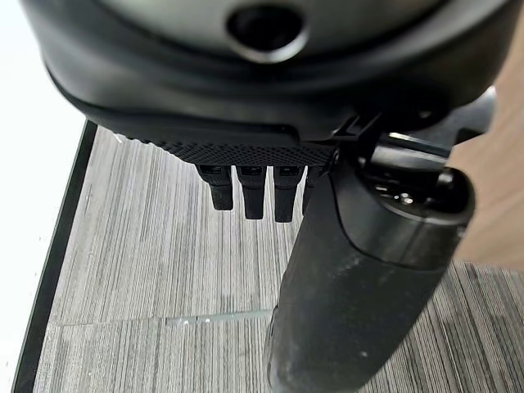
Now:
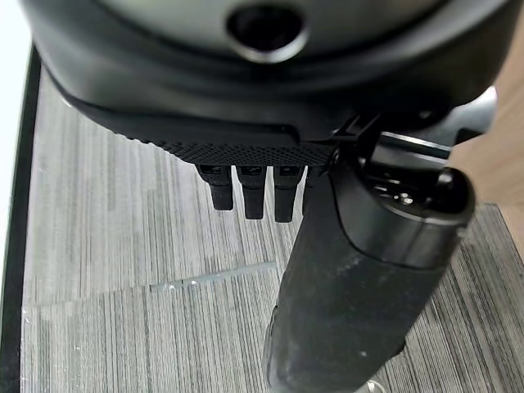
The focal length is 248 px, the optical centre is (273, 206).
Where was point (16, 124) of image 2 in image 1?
[74, 156]
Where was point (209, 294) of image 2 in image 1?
[221, 335]
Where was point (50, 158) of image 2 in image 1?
[97, 188]
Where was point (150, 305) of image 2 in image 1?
[163, 339]
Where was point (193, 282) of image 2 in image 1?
[207, 320]
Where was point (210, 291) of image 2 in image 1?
[222, 332]
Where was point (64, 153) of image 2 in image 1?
[110, 184]
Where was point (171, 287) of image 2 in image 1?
[185, 323]
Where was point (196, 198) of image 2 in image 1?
[221, 235]
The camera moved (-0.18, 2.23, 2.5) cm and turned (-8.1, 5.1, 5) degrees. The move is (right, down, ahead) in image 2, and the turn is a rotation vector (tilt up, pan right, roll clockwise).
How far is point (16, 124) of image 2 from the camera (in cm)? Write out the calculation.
Same point in image 1: (74, 156)
Lens distortion: small
With the camera's turn undone = (74, 156) rotated by (8.1, -5.1, -5) degrees = (21, 133)
Shift in y = 133 - 124 = 9 px, too small to triangulate
Depth by eye ~ 70.6 cm
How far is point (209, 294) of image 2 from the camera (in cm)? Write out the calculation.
Same point in image 1: (221, 335)
Lens distortion: small
With the camera's turn undone = (221, 335) rotated by (8.1, -5.1, -5) degrees = (211, 300)
Shift in y = 300 - 294 = 6 px, too small to triangulate
Depth by eye ~ 56.4 cm
